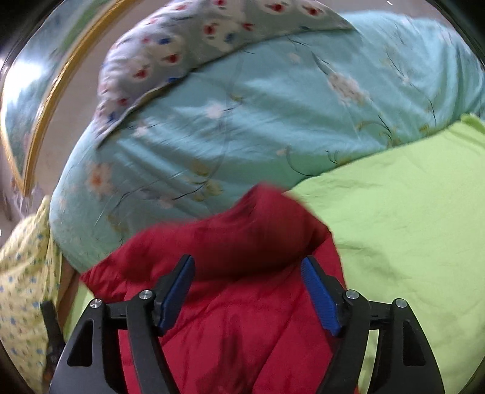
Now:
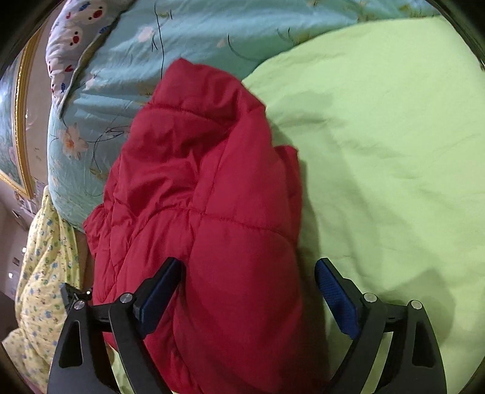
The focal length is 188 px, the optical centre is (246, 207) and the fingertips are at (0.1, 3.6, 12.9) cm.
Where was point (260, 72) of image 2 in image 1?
[306, 189]
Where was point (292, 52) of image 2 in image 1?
[335, 175]
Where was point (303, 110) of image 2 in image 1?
[342, 236]
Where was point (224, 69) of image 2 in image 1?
[276, 176]
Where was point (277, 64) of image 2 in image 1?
[322, 184]
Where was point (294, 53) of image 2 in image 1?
[337, 176]
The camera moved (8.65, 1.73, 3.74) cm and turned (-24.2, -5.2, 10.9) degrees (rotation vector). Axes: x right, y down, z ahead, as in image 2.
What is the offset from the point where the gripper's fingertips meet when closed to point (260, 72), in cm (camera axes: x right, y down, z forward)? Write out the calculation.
Same point in image 1: (306, 189)
Lens distortion: noticeable, but triangulation still works here
Corrected for the turn = (306, 189) rotated by (24.2, 5.2, -10.9) degrees = (323, 82)
Parallax in x = 323 - 260 = 63 px
Pixels from centre = 323 - 246 = 77 px
Depth = (focal length * move right - pixels from centre * move ahead) / parallax = (188 * 8.65 - 77 * 3.74) / 63 = (1626.2 - 287.98) / 63 = 1338.22 / 63 = 21.2 cm
Right of the camera ≈ 2.0 cm
Down from the camera ≈ -18.7 cm
From the fingertips = (right, down, depth) - fingertips = (2.0, -18.7, 21.2) - (0.1, 3.6, 12.9) = (1.9, -22.3, 8.3) cm
Between the fingers? no
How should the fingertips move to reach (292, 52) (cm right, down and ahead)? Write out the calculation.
Same point in image 1: (335, 175)
Lens distortion: noticeable, but triangulation still works here
Corrected for the turn = (335, 175) rotated by (24.2, 5.2, -10.9) degrees = (361, 52)
Parallax in x = 361 - 292 = 69 px
Pixels from centre = 361 - 246 = 115 px
Depth = (focal length * move right - pixels from centre * move ahead) / parallax = (188 * 8.65 - 115 * 3.74) / 69 = (1626.2 - 430.1) / 69 = 1196.1 / 69 = 17.3 cm
Right of the camera ≈ 6.0 cm
Down from the camera ≈ -19.7 cm
From the fingertips = (right, down, depth) - fingertips = (6.0, -19.7, 17.3) - (0.1, 3.6, 12.9) = (5.9, -23.3, 4.4) cm
Between the fingers? no
